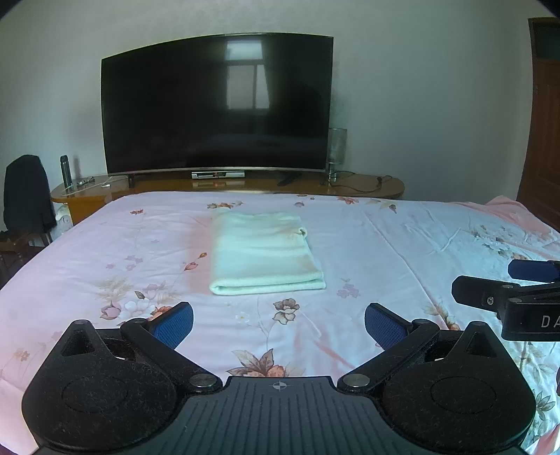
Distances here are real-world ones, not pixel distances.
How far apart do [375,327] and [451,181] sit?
69.73 inches

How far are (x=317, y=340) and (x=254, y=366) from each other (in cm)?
9.0

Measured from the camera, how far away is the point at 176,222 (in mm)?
605

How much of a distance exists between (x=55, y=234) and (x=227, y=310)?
173.5cm

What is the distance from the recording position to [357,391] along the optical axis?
0.059m

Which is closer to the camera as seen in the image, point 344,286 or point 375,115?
point 344,286

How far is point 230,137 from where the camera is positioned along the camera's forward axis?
1.148 m

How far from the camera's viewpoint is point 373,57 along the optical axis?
1.132 m

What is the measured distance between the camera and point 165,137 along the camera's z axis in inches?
44.70

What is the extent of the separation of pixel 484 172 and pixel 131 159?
7.299 ft

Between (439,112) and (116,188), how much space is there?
1.885 metres

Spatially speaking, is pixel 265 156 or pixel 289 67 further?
pixel 265 156

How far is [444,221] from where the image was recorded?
71.1 centimetres

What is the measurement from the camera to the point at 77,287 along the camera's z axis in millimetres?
360

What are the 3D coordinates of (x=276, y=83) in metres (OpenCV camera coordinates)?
(-0.015, -0.707, 1.028)

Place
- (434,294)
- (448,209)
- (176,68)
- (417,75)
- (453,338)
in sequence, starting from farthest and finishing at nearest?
(417,75), (176,68), (448,209), (434,294), (453,338)

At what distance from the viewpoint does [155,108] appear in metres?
1.060

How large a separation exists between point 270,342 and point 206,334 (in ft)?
0.272

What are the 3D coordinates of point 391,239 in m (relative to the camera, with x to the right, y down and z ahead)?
(0.261, -0.006, 0.582)

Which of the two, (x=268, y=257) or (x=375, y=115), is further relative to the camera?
(x=375, y=115)

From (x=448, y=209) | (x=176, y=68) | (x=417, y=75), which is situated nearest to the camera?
(x=448, y=209)

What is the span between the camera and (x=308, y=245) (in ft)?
1.626

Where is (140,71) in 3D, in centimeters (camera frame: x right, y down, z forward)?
(-67.9, -83.6, 95.6)
